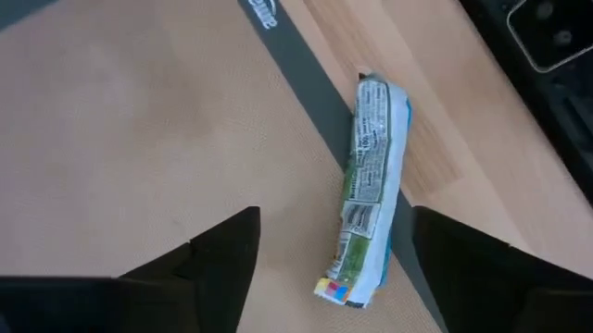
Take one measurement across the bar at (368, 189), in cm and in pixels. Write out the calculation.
Actual size ≈ 12.6 cm
Edge pixels: (345, 304), (391, 83)
Size in the image = √((391 − 345)² + (304 − 83)²) = 226 px
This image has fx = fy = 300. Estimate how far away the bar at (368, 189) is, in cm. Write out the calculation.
Distance from the camera = focal length × actual size / size in the image = 300 × 12.6 / 226 = 16.7 cm
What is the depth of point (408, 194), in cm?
18.6
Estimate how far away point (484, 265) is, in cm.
6.8
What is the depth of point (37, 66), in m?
0.202
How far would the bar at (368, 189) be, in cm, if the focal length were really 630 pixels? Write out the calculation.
Distance from the camera = focal length × actual size / size in the image = 630 × 12.6 / 226 = 35.1 cm
